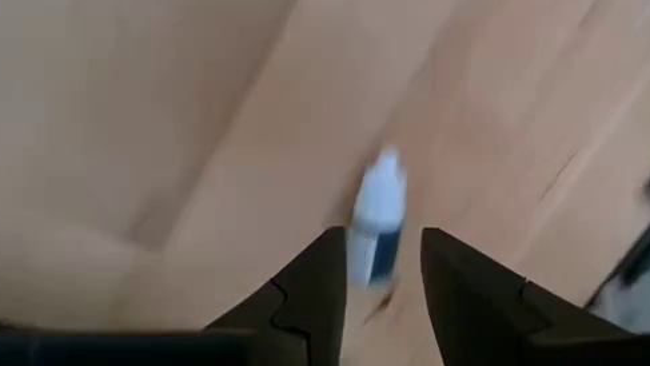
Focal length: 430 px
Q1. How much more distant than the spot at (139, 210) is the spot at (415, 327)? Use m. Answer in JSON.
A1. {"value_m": 0.057}

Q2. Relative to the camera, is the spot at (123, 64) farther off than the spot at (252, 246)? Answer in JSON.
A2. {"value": false}

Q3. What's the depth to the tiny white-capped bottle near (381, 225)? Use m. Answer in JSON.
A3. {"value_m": 0.169}

